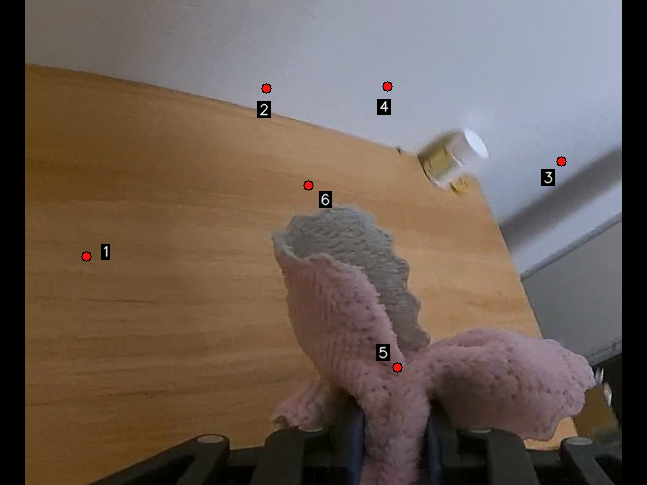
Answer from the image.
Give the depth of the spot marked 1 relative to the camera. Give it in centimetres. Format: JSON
{"result_cm": 27}
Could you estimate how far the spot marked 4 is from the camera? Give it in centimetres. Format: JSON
{"result_cm": 45}
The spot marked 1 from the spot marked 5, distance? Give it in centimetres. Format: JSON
{"result_cm": 22}
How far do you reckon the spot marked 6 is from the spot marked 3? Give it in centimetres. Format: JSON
{"result_cm": 41}
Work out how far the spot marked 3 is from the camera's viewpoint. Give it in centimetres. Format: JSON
{"result_cm": 62}
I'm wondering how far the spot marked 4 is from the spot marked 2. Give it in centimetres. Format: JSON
{"result_cm": 12}
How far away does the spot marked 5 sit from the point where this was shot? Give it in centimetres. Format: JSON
{"result_cm": 12}
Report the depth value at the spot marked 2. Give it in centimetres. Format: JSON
{"result_cm": 42}
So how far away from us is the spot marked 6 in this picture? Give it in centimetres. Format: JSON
{"result_cm": 42}
